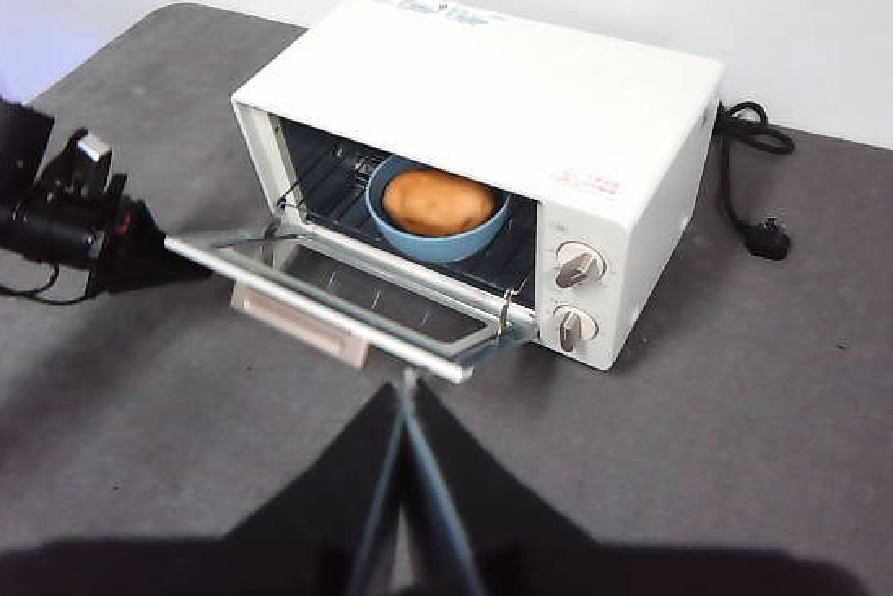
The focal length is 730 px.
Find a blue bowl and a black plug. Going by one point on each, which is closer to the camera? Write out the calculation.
Blue bowl: at (459, 246), depth ≈ 60.2 cm
Black plug: at (766, 241), depth ≈ 71.0 cm
Depths: 60.2 < 71.0
Closer to the camera: blue bowl
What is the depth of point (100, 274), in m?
0.61
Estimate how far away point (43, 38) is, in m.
1.37
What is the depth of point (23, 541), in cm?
59.1
